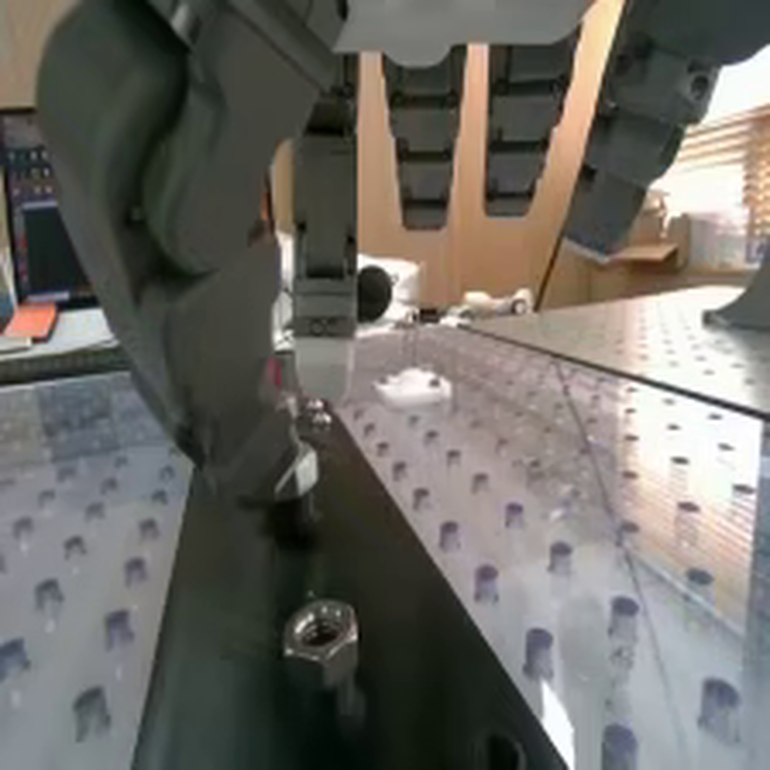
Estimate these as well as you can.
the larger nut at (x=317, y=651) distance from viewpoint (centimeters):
7.9
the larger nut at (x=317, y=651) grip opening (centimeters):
1.3
